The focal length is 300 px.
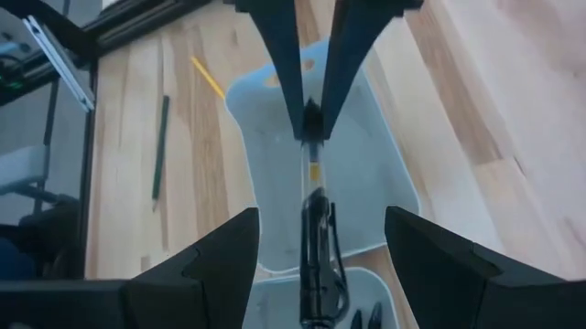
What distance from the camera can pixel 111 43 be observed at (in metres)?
0.526

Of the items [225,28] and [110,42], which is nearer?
[225,28]

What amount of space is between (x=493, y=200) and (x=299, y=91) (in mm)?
230

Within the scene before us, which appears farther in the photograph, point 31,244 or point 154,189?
point 31,244

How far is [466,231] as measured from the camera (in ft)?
0.886

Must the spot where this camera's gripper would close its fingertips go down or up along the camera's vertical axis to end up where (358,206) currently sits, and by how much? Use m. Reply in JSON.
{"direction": "down", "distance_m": 0.023}

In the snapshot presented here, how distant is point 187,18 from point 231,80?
0.169m

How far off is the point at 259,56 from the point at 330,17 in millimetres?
107

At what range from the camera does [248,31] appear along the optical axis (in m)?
0.433

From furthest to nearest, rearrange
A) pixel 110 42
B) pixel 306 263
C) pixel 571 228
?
pixel 110 42
pixel 571 228
pixel 306 263

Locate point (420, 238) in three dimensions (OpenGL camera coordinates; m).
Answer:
(0.035, -0.020, -0.081)

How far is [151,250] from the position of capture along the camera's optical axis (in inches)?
14.98

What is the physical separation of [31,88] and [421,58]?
0.716m

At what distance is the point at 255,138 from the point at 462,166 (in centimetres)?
21.8

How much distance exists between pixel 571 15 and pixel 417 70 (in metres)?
0.148

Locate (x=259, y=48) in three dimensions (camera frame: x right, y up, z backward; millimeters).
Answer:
(-49, 166, -417)

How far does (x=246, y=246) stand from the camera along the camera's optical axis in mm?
87

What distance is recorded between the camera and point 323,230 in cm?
10.7

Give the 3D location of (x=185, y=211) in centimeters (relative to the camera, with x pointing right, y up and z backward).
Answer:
(-14.0, -5.8, -38.1)

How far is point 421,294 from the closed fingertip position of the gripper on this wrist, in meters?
0.041

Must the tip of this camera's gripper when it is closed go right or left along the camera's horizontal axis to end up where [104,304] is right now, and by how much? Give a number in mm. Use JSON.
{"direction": "left", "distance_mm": 34}

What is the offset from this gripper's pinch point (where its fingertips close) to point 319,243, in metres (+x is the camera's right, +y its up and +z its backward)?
(-0.002, -0.008, 0.006)

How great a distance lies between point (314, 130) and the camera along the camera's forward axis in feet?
0.489

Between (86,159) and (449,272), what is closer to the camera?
(449,272)

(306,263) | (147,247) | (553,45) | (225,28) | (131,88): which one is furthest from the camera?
(131,88)

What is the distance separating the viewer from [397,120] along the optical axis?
321 millimetres

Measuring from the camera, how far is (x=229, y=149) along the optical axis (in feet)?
1.263
